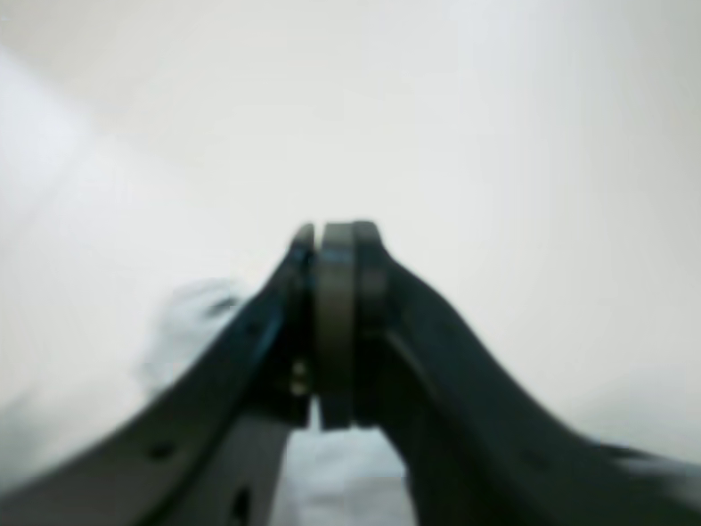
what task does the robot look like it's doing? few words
Unclear, maybe handling pale fabric

The point at (236, 196) is how far from the spot at (486, 96), in inches? Tell me briefly.
6.4 in

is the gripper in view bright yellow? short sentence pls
No, the gripper is dark, close to black.

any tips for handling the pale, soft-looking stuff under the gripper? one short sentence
If it's fabric as it looks, pinch a raised fold gently and lift slowly so it doesn't slip.

How far is the point at (308, 500) to the point at (142, 232), in inches? Tell me briefly.
Just about 7.6 in.

